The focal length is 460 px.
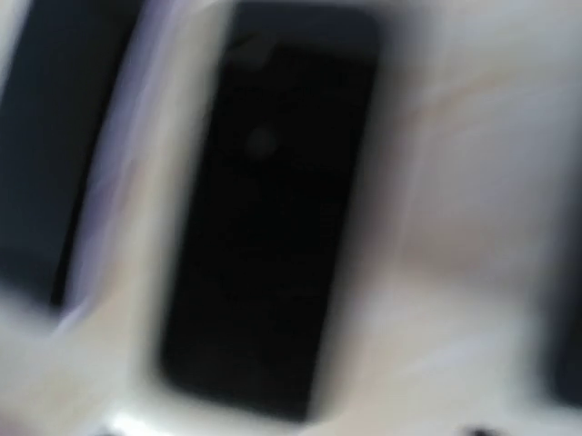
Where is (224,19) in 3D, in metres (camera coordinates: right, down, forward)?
(-0.024, -0.075, 0.167)

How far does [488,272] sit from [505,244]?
0.036 feet

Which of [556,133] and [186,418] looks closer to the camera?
[556,133]

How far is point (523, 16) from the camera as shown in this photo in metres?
0.146

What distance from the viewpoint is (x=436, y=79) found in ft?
0.501

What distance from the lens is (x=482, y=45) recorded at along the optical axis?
0.149 meters

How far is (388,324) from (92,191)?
12.2 cm

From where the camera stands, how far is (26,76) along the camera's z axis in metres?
0.176

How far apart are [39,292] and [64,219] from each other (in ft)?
0.113

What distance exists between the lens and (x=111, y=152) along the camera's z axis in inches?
6.78

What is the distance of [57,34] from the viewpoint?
0.173m

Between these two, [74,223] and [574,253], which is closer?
[574,253]

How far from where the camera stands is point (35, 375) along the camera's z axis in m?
0.185

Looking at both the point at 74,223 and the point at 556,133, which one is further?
the point at 74,223

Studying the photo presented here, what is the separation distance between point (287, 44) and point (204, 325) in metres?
0.105

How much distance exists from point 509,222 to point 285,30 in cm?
10.3

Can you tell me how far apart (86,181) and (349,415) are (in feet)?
0.432

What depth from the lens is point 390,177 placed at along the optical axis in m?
0.156

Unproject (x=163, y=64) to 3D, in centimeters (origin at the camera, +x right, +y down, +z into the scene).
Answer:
(-4.8, -6.0, 17.3)

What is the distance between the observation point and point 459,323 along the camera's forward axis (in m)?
0.152

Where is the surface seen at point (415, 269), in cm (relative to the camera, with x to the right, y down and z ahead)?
(4.4, 1.7, 15.5)
